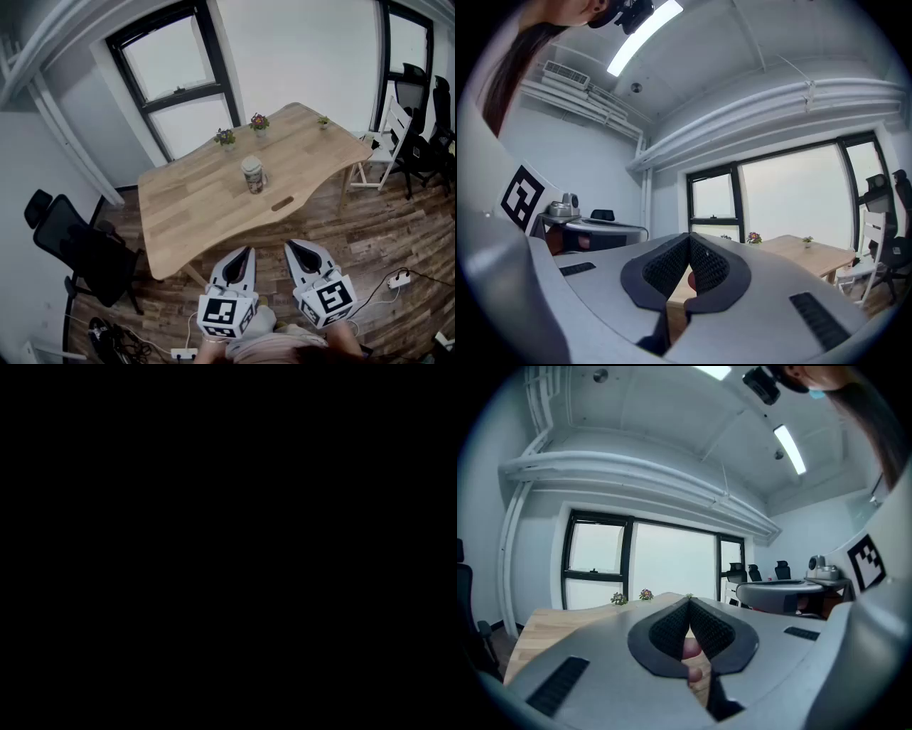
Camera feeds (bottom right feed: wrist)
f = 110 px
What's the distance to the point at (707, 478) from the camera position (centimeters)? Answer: 182.9 centimeters.
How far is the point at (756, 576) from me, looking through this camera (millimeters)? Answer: 2055 millimeters.
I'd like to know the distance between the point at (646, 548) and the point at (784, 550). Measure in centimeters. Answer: 338.0 centimeters.
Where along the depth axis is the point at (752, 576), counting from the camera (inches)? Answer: 78.8 inches.
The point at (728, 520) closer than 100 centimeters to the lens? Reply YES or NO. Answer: NO.
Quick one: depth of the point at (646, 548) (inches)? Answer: 62.3 inches.
